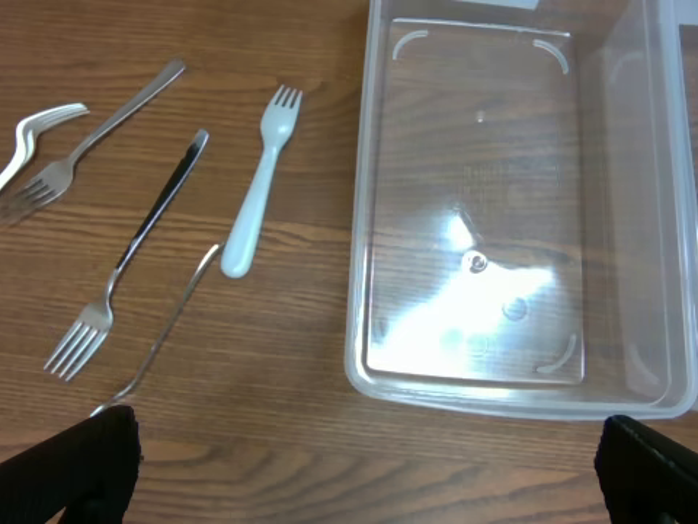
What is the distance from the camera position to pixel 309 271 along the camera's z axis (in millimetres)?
350

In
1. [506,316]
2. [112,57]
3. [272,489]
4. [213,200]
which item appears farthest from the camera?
[112,57]

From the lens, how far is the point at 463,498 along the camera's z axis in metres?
0.313

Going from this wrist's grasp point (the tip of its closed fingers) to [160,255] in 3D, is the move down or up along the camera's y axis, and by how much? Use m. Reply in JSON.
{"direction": "up", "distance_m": 0.039}

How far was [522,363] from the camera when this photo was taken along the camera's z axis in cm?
33.3

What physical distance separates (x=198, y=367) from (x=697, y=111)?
445 millimetres

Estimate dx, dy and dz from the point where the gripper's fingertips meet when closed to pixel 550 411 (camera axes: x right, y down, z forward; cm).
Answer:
(9.9, 4.2, 14.1)

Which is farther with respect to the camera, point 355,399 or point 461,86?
point 461,86

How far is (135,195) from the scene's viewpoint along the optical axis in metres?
0.365

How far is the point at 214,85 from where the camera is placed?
1.267 ft

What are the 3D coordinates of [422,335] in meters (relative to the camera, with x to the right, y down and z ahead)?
(0.053, 0.053, 0.339)

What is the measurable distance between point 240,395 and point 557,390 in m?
0.223

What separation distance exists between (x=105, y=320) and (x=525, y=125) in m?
0.352

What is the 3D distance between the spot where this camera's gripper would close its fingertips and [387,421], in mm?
243

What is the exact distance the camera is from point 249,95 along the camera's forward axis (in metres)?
0.384

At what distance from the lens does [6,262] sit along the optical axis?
13.93 inches

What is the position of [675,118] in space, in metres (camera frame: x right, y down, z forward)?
(0.192, -0.084, 0.266)

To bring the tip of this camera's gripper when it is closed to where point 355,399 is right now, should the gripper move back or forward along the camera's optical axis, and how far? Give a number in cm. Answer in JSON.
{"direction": "forward", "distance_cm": 23.4}

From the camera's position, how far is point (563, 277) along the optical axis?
347 mm

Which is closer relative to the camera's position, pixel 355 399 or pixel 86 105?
pixel 355 399

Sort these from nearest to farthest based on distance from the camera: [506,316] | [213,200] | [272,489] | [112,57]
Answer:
1. [272,489]
2. [506,316]
3. [213,200]
4. [112,57]

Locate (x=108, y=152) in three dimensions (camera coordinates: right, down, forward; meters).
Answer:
(-0.186, -0.085, 0.373)

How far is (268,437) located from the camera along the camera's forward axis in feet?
1.062

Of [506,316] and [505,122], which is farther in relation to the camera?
[505,122]

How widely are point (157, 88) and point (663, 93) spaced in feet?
1.191

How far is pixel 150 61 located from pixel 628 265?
411mm

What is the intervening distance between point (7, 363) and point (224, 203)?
0.609 feet
